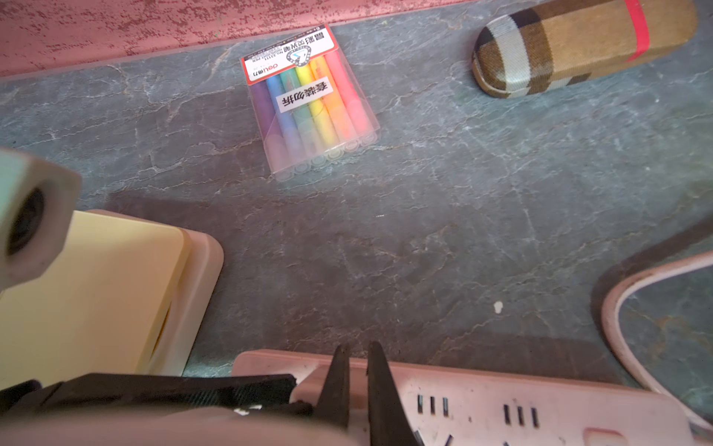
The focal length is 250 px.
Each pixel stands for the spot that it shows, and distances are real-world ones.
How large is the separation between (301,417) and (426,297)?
110 mm

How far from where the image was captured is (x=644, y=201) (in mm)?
176

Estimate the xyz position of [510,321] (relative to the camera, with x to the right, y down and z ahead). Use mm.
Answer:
(103, 62, 162)

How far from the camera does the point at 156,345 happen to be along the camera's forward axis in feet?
0.521

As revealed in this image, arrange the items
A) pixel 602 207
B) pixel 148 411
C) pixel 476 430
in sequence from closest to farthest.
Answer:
pixel 148 411
pixel 476 430
pixel 602 207

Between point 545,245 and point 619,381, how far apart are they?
8.0 centimetres

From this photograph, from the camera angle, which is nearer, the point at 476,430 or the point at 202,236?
the point at 476,430

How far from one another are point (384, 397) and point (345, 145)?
17.4 cm

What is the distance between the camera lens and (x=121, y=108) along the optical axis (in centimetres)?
27.1

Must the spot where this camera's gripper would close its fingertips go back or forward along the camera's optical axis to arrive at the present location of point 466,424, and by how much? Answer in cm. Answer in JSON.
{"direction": "forward", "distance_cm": 3.0}

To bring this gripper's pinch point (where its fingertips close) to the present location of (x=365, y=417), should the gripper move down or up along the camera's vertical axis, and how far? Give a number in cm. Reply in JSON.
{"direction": "down", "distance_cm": 1.7}

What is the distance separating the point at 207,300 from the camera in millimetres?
186

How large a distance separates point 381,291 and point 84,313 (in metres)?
0.195

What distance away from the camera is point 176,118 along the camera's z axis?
0.256m

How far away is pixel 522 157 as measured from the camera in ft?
0.649

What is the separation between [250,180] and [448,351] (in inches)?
7.78

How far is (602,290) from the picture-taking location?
162 mm

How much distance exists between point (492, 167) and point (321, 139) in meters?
0.139

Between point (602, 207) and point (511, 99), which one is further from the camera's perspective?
point (511, 99)

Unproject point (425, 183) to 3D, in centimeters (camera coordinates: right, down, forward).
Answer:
(5.9, -2.6, 20.0)

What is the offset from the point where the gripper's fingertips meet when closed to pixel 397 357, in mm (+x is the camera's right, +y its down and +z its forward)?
(29, 34, 68)

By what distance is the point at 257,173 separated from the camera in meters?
0.223

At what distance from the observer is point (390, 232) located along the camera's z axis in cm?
19.1

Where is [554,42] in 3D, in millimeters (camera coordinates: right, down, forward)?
(153, -124, 188)

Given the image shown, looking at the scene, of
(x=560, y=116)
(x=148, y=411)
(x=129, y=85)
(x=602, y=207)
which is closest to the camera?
(x=148, y=411)

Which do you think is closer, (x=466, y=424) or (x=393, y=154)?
(x=466, y=424)

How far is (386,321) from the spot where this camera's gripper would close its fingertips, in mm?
80
